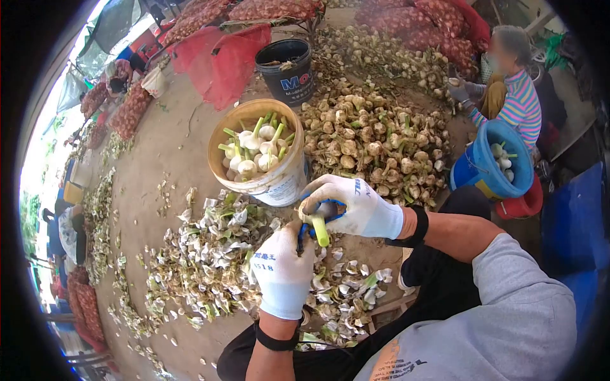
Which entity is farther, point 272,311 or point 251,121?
point 251,121

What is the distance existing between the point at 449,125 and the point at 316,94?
34.59 inches

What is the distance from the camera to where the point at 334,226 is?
287mm

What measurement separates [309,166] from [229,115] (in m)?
0.432

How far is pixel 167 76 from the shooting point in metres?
1.487

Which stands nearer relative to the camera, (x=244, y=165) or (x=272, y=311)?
(x=272, y=311)

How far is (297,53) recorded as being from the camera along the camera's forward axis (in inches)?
35.93

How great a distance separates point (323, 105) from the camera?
0.910 meters

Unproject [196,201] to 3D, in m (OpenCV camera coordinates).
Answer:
(-0.690, 0.036, 0.953)

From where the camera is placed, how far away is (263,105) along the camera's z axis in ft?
2.054

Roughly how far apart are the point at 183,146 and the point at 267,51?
0.830m

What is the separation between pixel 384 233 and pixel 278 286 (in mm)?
175

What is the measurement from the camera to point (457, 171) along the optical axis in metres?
0.776

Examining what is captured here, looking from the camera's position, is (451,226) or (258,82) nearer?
(451,226)

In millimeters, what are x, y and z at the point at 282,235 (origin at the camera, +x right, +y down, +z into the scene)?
(-50, 54, 259)

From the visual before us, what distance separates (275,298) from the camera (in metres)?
0.241

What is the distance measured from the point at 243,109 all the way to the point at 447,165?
1.068 metres

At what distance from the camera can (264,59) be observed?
2.712 feet

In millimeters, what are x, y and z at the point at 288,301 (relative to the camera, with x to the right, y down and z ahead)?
(-43, 147, 242)

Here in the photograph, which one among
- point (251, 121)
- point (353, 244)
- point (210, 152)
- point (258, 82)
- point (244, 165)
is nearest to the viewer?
point (244, 165)

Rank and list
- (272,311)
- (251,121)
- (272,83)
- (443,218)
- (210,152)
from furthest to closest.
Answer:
(272,83) > (251,121) > (210,152) > (443,218) > (272,311)

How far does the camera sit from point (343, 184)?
276 mm

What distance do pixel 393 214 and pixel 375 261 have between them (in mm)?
569
